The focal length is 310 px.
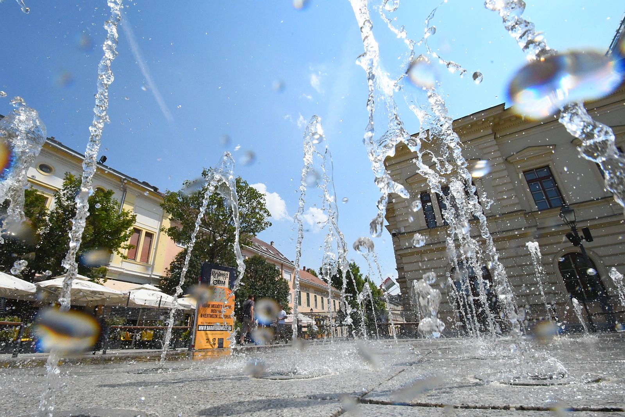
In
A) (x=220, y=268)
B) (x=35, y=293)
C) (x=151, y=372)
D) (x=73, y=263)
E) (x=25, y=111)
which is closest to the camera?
(x=73, y=263)

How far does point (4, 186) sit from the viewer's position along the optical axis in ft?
20.0

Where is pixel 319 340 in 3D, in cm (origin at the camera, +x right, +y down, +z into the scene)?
(29, 569, 1316)

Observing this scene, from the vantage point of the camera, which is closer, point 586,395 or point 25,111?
point 586,395

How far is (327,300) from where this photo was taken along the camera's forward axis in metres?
46.5

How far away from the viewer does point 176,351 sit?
7.82 meters

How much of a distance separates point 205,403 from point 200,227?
59.2ft

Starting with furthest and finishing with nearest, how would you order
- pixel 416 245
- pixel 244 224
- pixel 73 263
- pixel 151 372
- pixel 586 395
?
pixel 244 224 > pixel 416 245 > pixel 151 372 > pixel 73 263 > pixel 586 395

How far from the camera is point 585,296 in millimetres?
12438

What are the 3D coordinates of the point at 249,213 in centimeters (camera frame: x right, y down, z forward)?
(-394, 34, 1902)

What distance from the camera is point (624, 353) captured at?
115 inches

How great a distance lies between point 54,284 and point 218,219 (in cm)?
907

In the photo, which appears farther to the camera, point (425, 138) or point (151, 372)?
point (425, 138)

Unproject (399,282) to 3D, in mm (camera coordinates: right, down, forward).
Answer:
(6163, 5235, 21719)

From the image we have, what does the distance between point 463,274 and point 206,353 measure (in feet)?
41.9

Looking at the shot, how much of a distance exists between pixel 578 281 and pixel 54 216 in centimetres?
2394

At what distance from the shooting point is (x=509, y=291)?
1298 centimetres

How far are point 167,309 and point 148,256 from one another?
35.4 feet

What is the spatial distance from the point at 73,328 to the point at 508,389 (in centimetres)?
1172

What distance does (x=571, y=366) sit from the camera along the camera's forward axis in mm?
2271

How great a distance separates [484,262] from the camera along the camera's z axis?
15000mm

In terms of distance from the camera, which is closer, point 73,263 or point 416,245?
point 73,263

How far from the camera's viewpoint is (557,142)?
49.4 ft
